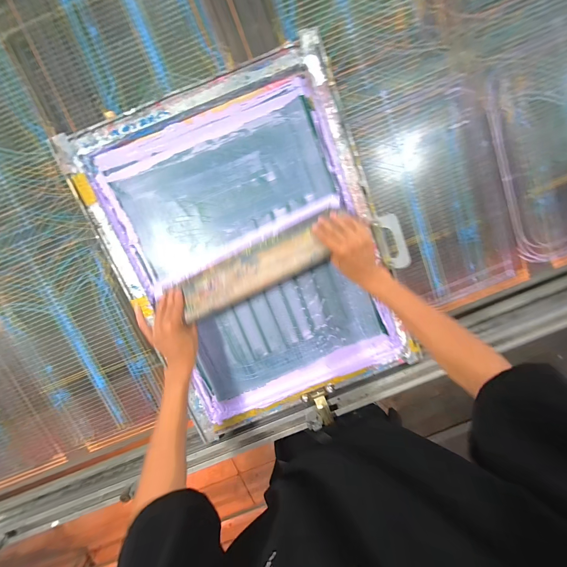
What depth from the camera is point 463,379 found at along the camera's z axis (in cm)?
36.2

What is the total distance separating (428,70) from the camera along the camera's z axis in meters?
0.522

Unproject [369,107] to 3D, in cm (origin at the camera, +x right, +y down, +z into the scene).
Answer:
(18.8, -38.6, 52.7)

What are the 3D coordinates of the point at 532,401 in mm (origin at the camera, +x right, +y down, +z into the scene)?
(276, 131, 266)

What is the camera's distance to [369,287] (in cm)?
46.3

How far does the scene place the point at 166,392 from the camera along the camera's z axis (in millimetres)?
440

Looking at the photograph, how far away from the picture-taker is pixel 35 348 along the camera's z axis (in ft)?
1.861

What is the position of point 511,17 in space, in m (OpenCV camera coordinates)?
(0.485, -0.566, 0.512)

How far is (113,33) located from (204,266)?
50.1 cm

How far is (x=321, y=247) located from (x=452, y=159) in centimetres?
38.4

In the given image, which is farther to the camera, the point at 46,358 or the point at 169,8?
the point at 46,358

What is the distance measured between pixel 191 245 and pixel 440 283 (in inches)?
23.70

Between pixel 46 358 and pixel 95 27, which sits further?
pixel 46 358

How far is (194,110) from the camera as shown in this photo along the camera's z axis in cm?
49.3

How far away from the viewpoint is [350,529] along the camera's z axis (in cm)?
24.4

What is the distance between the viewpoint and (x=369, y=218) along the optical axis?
1.740 ft

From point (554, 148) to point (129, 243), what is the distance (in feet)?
3.273

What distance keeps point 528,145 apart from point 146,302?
935 millimetres

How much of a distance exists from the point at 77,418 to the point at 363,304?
767 mm

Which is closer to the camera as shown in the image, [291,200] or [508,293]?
[291,200]

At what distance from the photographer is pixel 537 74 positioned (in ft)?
1.756
